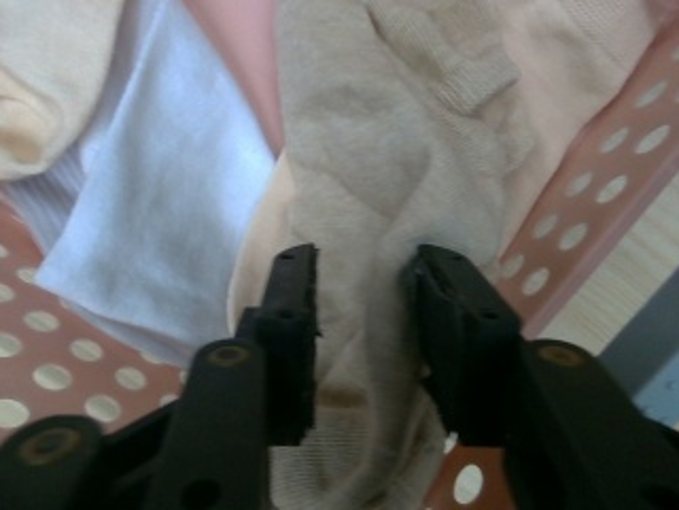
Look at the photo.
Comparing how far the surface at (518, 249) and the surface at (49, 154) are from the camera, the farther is the surface at (518, 249).
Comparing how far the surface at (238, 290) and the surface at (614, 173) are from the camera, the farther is the surface at (238, 290).
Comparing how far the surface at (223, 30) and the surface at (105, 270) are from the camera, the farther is the surface at (223, 30).
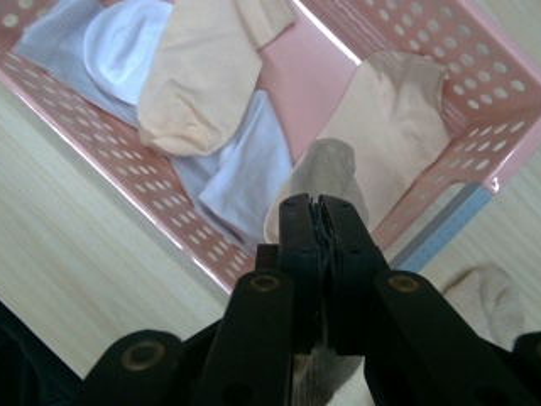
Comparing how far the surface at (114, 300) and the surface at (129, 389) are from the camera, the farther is the surface at (114, 300).
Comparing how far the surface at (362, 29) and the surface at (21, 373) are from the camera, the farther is the surface at (21, 373).
